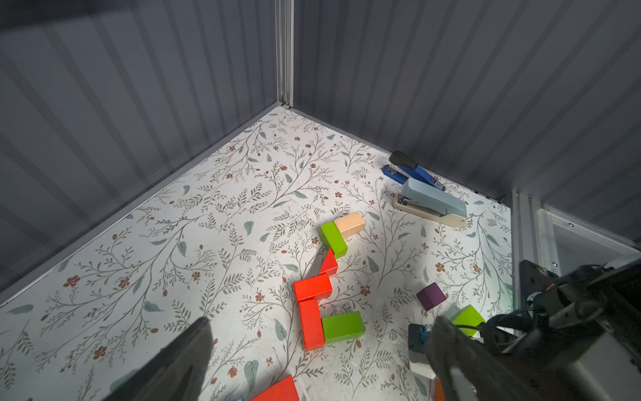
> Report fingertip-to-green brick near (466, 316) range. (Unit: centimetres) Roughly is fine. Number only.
37
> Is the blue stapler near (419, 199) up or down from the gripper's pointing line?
down
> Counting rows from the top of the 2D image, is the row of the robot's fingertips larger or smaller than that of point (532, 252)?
larger
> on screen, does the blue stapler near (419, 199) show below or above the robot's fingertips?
above
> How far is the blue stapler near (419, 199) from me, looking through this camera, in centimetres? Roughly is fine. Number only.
48
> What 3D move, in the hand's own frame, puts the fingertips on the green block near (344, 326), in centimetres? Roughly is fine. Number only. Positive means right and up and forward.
[+3, -22, +15]
